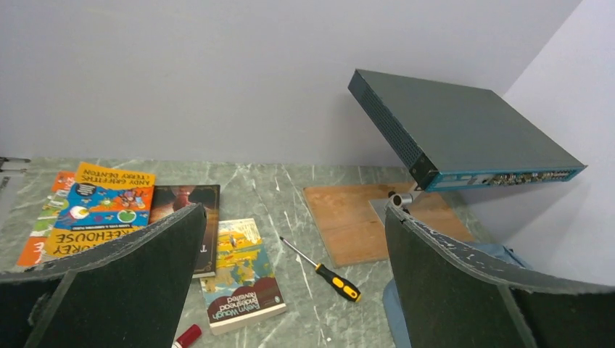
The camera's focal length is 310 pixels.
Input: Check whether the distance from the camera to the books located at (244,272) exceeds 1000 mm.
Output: no
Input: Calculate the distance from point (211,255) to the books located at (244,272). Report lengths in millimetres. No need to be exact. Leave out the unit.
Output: 65
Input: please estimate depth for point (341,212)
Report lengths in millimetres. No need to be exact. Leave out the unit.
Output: 763
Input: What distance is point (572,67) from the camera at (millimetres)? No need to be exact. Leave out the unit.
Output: 740
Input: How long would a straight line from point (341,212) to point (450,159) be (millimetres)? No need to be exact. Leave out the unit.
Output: 333
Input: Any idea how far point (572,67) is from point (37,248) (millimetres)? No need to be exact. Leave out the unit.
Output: 1145
